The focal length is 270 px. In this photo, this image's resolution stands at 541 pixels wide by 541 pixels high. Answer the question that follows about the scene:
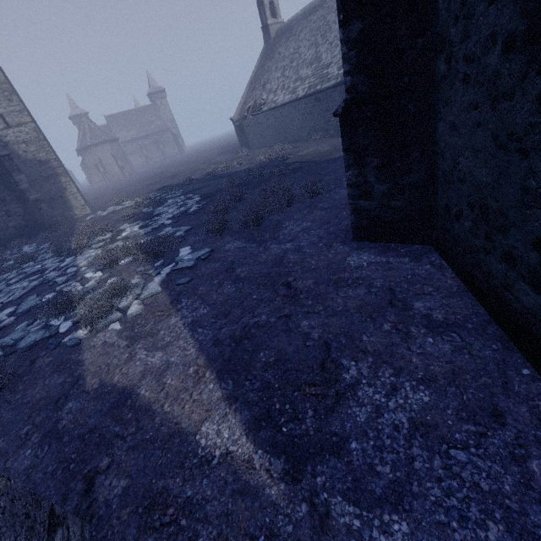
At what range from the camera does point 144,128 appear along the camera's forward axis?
224ft

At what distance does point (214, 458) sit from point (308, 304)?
2.20m

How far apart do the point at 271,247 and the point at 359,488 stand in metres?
4.59

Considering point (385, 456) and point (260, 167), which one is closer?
point (385, 456)

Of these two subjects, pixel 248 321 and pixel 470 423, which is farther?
pixel 248 321

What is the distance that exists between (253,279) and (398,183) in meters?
2.87

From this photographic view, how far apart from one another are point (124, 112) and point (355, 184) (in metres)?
82.4

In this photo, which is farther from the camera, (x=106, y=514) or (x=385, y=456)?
(x=106, y=514)

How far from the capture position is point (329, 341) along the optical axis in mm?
3246

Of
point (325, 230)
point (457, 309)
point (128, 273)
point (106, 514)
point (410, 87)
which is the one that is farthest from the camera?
point (128, 273)

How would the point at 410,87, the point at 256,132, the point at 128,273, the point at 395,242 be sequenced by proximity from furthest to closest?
the point at 256,132 > the point at 128,273 > the point at 395,242 > the point at 410,87

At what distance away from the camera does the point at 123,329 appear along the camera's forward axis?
4.86 metres

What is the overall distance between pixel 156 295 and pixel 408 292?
4.67m

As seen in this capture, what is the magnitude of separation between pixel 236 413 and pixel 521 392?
2524 millimetres

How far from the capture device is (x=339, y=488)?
6.64 feet

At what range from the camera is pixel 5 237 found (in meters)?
17.3

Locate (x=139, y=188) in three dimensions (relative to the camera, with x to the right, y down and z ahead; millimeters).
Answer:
(-12953, -8174, 26828)

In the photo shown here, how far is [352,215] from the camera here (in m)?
4.89

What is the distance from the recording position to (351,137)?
4.17m

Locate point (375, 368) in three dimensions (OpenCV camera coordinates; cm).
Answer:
(108, 101, 277)

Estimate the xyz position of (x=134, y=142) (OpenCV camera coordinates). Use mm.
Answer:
(-33761, -31868, 67312)

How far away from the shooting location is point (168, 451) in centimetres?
265

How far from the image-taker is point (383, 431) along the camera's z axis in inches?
89.0
